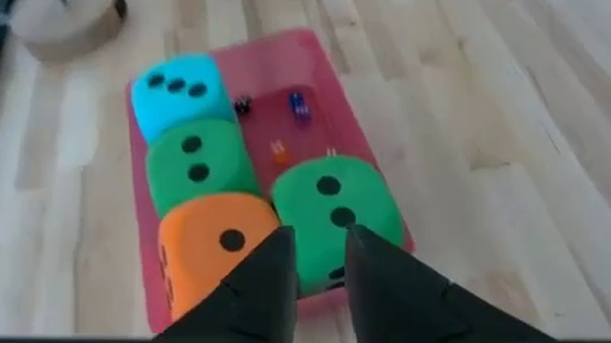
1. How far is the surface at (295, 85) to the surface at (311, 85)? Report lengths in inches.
0.7 inches
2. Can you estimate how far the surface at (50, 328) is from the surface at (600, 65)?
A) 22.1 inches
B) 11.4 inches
A)
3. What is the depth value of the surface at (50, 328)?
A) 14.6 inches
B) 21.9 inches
A)
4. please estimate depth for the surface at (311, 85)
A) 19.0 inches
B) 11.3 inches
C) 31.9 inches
A)
